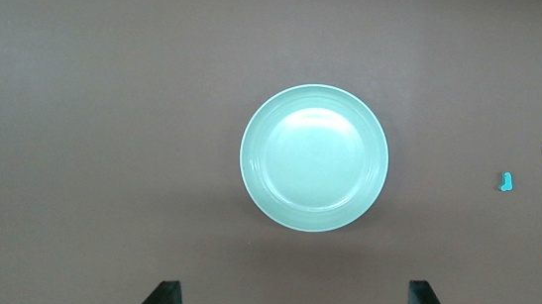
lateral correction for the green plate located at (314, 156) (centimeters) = 0.2 right
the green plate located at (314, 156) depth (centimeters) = 53.0
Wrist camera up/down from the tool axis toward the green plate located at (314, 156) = up
